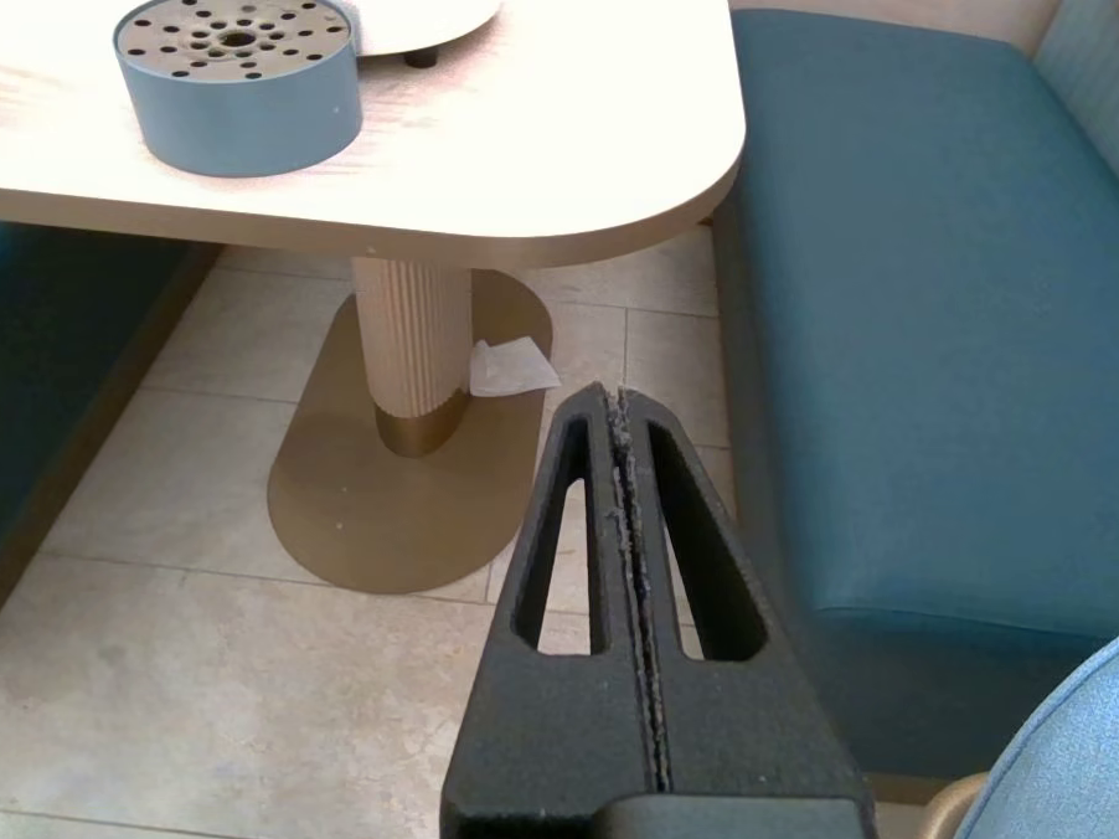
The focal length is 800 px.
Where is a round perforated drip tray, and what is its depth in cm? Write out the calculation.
Location: (195, 39)
Edges: (117, 40), (349, 40)
Apparent size = 349 - 117 = 232 px
Actual size: about 11.6 cm
Distance = focal length * actual size / apparent size = 800 * 11.6 / 232 = 40.0 cm
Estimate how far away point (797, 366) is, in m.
0.782
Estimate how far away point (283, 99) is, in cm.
38.7
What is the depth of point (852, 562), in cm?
62.7
